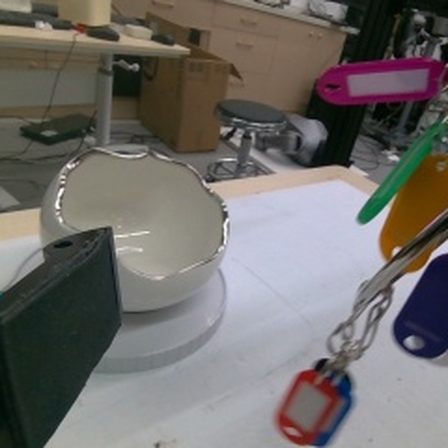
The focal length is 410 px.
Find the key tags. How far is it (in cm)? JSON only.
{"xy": [383, 83], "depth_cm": 15.5}
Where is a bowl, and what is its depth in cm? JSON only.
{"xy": [146, 228], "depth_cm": 36.1}
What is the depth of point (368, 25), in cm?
132.8
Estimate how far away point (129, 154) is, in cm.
31.0
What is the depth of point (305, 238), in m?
0.499
